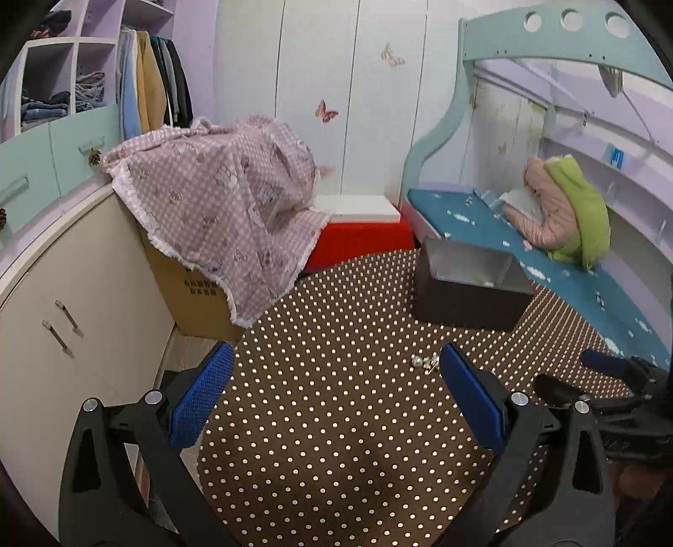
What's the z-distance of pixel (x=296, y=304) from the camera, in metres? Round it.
roughly 0.31 metres
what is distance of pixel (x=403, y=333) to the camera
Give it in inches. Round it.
roughly 11 inches
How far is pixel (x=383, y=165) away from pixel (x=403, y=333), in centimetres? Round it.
roughly 138 centimetres
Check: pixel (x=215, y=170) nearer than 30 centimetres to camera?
no
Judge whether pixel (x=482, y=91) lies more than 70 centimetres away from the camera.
yes
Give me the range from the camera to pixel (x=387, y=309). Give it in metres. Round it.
roughly 0.31 metres
